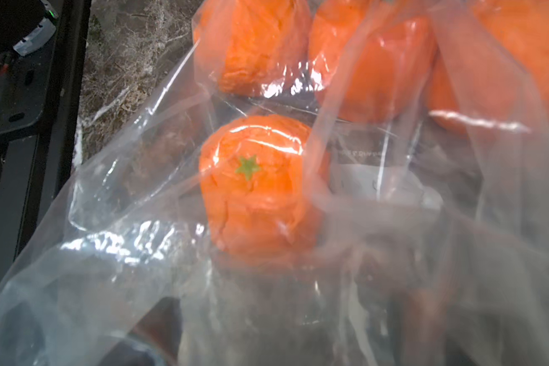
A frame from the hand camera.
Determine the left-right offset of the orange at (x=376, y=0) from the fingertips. right by 1.7 inches
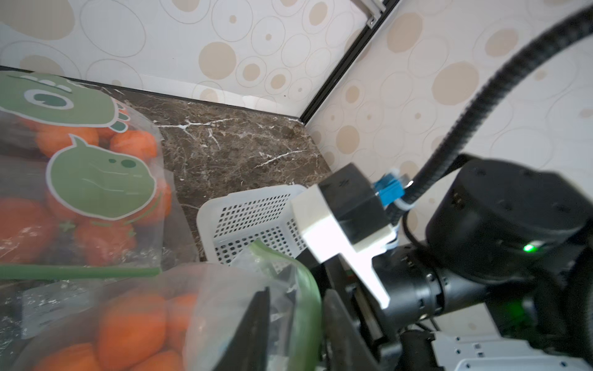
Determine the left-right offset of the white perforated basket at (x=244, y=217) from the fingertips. left by 3.9 inches
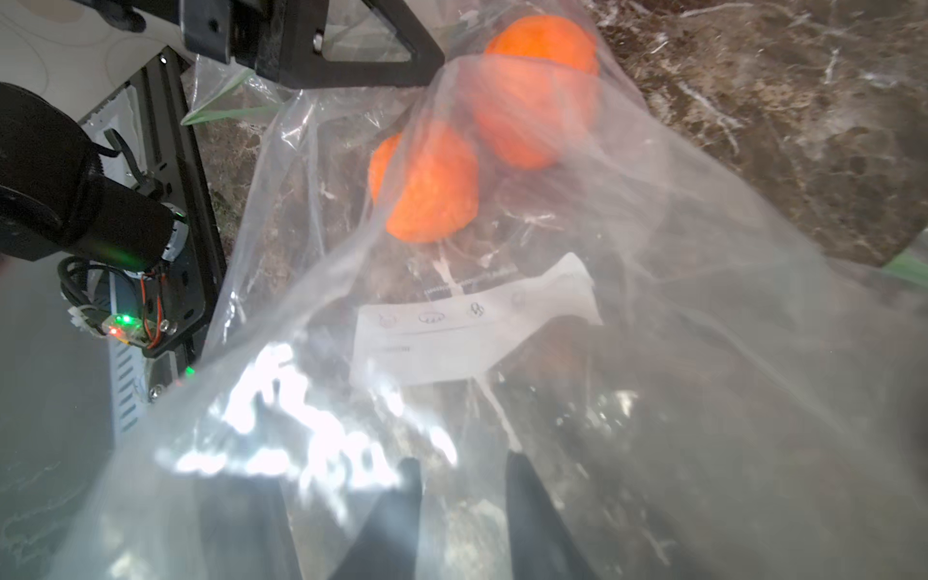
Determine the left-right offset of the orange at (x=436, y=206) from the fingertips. left by 0.6 inches
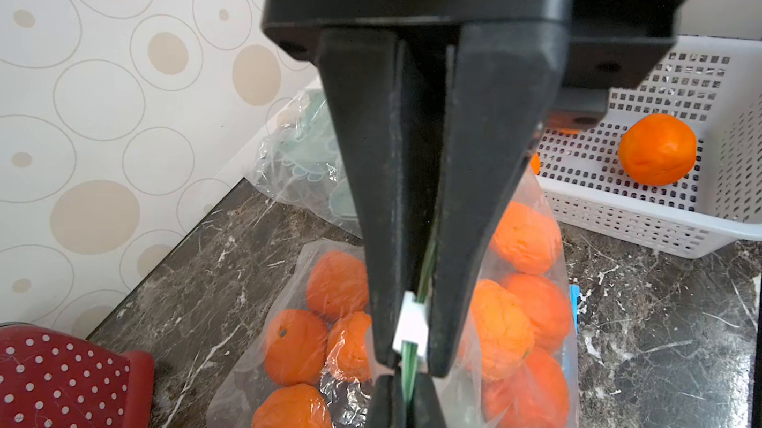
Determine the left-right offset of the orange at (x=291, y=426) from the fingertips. left by 3.9 inches
